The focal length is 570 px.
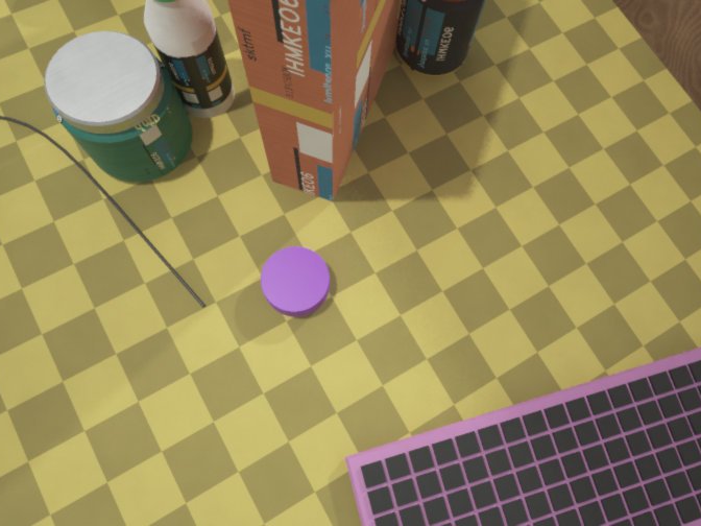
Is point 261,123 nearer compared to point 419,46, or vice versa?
point 261,123

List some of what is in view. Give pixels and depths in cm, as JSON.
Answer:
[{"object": "cylinder", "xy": [295, 281], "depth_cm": 46.4}, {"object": "jar", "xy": [119, 105], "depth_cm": 42.3}, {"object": "keyboard", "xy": [599, 453], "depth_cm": 43.1}]

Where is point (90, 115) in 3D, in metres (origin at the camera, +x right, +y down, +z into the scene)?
(-0.185, -0.106, 0.420)

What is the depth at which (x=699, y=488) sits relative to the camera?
42.4 centimetres

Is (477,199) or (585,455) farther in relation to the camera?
(477,199)

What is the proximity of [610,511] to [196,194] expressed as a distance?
1.394 feet

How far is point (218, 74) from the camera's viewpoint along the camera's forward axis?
0.484m

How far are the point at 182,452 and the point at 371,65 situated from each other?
33.8 centimetres

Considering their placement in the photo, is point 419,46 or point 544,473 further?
point 419,46

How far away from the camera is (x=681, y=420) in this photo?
0.440m

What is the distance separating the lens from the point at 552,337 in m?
0.475

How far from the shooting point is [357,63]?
394mm

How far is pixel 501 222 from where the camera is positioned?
0.505 meters

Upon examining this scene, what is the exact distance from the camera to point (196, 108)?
1.683 ft

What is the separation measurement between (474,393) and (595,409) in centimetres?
9.7

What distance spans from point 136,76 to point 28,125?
5.98 inches

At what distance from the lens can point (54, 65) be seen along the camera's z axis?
43.1cm

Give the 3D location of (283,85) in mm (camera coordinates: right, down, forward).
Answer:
(-42, -111, 358)
